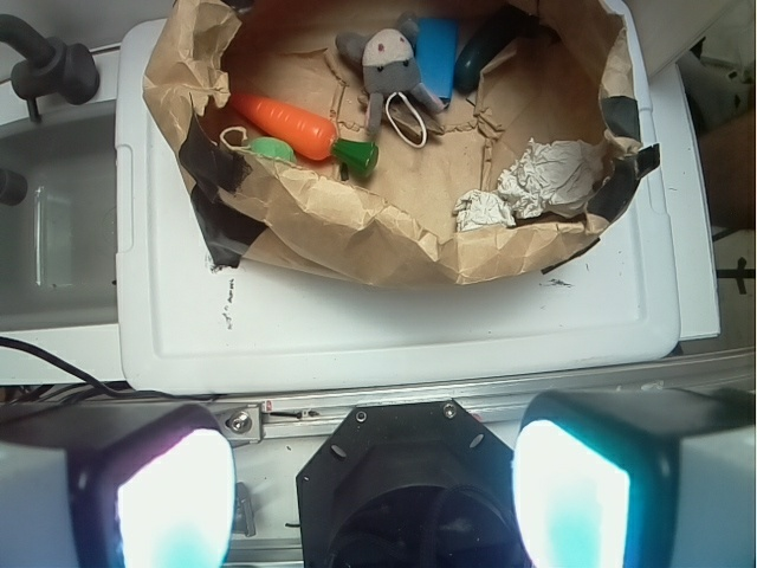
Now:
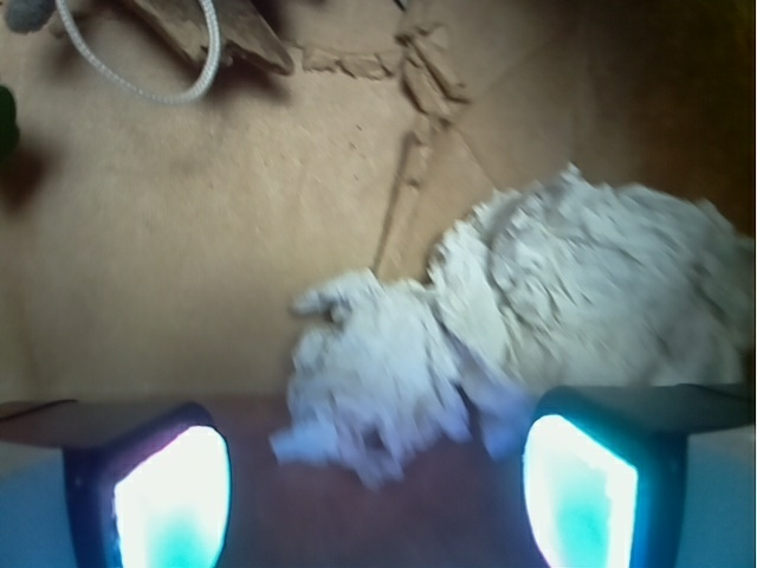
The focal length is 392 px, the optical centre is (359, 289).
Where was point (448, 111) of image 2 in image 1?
[496, 135]
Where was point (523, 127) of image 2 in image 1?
[527, 134]
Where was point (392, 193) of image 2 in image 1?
[481, 166]
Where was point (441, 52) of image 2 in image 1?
[490, 116]
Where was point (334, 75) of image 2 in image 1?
[454, 132]
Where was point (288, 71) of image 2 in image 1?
[442, 134]
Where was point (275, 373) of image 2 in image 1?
[449, 231]
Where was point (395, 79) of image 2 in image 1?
[475, 129]
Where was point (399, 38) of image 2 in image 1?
[474, 115]
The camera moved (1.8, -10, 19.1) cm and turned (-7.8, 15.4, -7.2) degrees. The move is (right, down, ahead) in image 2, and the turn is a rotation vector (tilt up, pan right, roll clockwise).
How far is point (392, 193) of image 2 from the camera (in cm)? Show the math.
Same point in image 1: (481, 166)
Lens distortion: small
With the camera's turn undone = (481, 166) rotated by (7.8, -15.4, 7.2) degrees = (393, 122)
Parallax in y = 122 - 193 = -71 px
Pixels from centre = 122 - 289 = -167 px
Depth = (focal length × move down - pixels from centre × move ahead) / parallax = (392 × (-10) - (-167) × 19.1) / (-71) = (-3920 - (-3189.7)) / (-71) = -730.3 / (-71) = 10.3 cm
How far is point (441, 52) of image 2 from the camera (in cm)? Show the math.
Same point in image 1: (490, 116)
Lens distortion: too large to triangulate
Depth ≈ 10.2 cm
